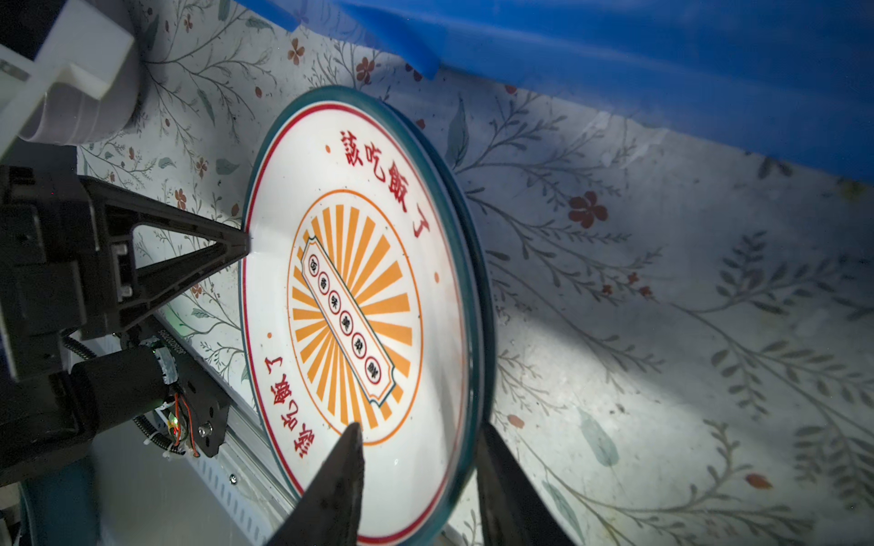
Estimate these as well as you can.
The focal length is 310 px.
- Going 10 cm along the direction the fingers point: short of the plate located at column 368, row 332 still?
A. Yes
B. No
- B
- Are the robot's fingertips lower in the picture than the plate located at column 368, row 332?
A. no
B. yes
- B
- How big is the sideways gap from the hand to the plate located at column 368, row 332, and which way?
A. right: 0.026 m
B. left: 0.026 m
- B
